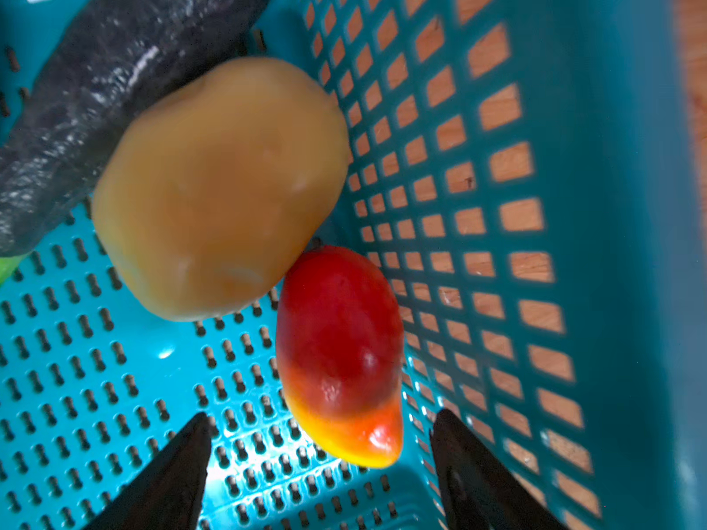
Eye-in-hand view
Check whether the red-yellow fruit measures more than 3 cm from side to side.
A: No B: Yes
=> B
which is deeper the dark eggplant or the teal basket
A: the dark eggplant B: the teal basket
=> A
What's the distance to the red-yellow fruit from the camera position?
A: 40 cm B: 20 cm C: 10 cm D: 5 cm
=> C
